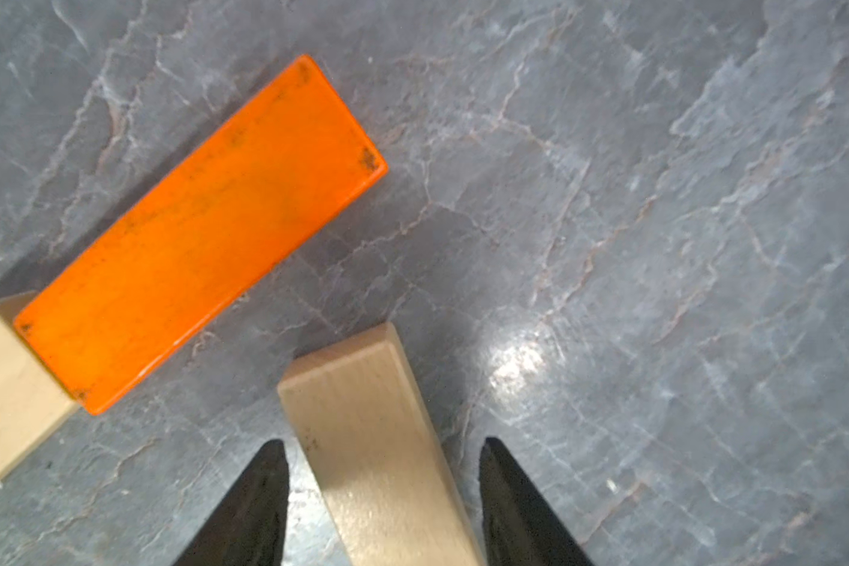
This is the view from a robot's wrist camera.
Exercise: find the lateral displacement from the fingertips to the orange block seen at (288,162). (in m)
Left by 0.022 m.
how far forward must the claw go to be level with the orange block
(in m)
0.023 m.
